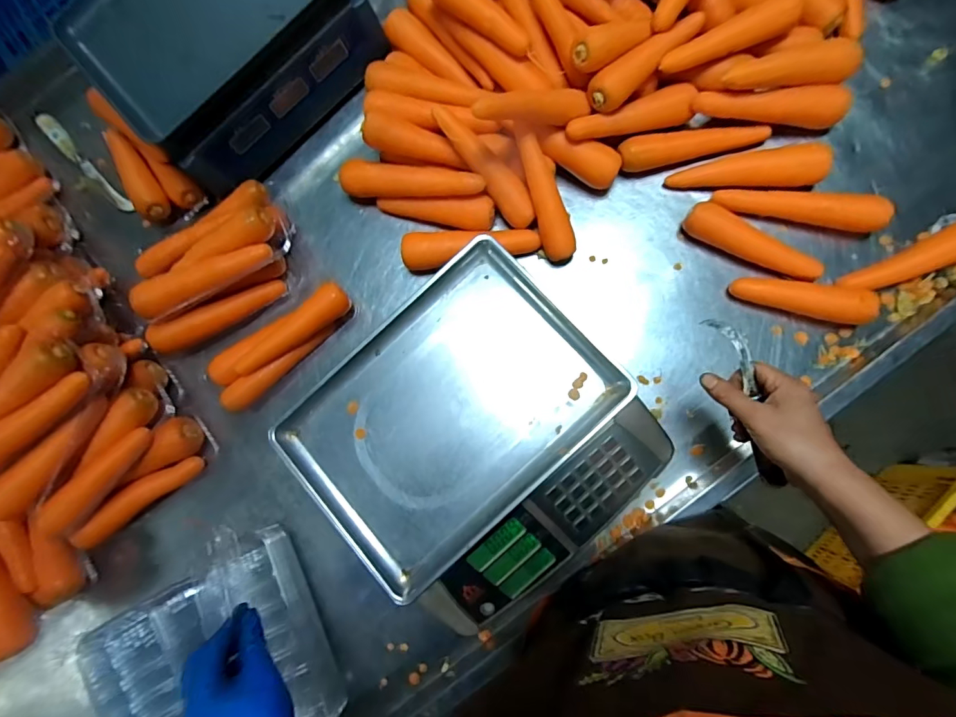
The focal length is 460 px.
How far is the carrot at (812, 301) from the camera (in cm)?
56.8
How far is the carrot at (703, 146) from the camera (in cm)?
60.9
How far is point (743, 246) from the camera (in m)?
0.57
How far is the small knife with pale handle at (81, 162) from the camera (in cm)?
70.4
